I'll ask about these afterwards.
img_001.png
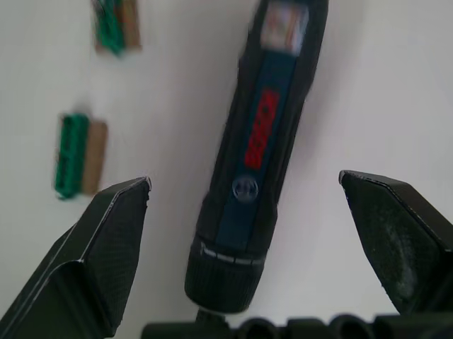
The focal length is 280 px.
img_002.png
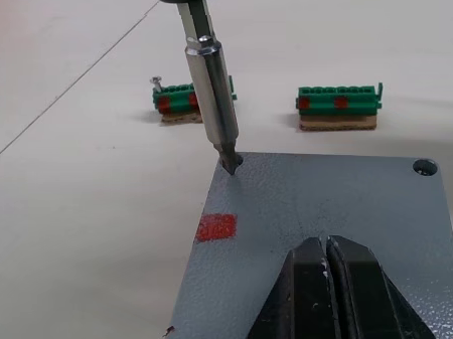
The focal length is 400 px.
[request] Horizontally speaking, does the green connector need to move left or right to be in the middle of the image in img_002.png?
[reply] left
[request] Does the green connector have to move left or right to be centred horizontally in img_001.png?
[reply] right
